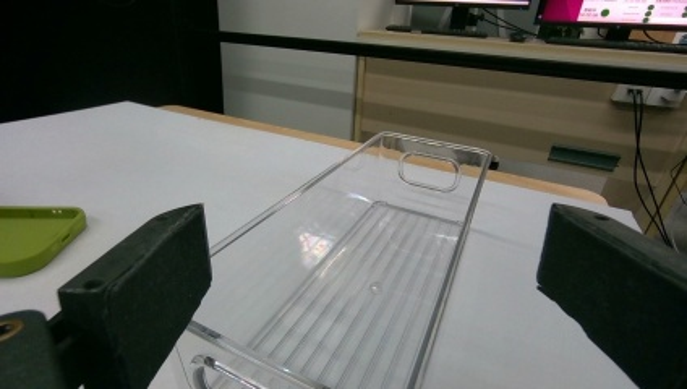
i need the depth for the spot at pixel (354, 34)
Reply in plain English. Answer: Along the camera's viewing axis, the spot at pixel (354, 34) is 56.3 in out.
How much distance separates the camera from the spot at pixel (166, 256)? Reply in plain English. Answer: The camera depth at the spot at pixel (166, 256) is 2.9 in.
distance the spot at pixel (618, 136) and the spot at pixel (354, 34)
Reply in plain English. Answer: The real-world distance between the spot at pixel (618, 136) and the spot at pixel (354, 34) is approximately 40.6 in.
